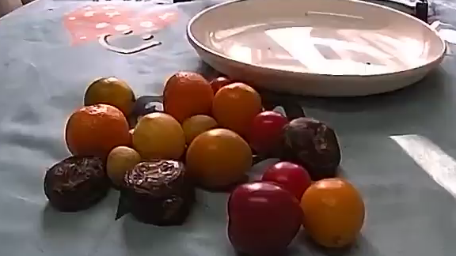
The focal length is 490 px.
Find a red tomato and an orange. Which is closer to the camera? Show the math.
Red tomato: at (263, 213), depth ≈ 24.4 cm
Orange: at (96, 127), depth ≈ 30.6 cm
Depths: 24.4 < 30.6
Closer: red tomato
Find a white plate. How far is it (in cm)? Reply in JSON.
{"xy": [312, 46], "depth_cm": 49.1}
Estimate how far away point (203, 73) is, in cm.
44.6
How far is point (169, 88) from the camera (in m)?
0.35
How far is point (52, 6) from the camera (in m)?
0.62
